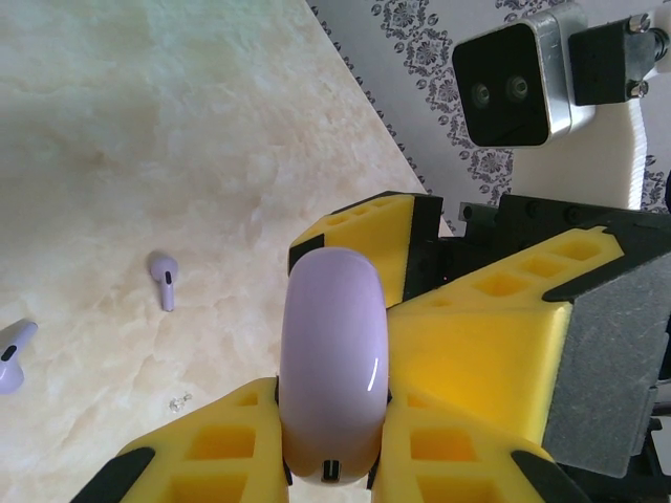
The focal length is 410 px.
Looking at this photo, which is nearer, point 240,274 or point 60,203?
point 60,203

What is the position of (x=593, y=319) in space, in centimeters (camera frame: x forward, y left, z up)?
(8.5, -5.5, -1.3)

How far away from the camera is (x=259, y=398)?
8.2 cm

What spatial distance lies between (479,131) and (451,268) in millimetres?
65

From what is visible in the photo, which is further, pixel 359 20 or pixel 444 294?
pixel 359 20

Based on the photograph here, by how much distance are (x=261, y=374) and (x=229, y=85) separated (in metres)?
0.247

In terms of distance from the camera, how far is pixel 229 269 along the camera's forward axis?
0.289 metres

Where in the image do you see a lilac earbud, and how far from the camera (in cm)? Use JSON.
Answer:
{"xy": [163, 281], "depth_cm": 24.2}

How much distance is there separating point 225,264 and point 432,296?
215 mm

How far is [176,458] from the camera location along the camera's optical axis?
65mm

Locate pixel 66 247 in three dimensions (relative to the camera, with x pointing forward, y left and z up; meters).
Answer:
(0.220, 0.141, 0.004)

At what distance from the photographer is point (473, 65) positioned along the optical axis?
151mm

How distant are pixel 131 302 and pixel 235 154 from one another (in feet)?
0.501

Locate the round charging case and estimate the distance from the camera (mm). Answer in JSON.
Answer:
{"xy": [330, 367], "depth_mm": 70}

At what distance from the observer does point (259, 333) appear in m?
0.288

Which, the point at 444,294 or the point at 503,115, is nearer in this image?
the point at 444,294

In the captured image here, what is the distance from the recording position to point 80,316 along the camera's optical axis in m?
0.212

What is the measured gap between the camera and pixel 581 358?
8.7 centimetres

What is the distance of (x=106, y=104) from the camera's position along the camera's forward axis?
268mm
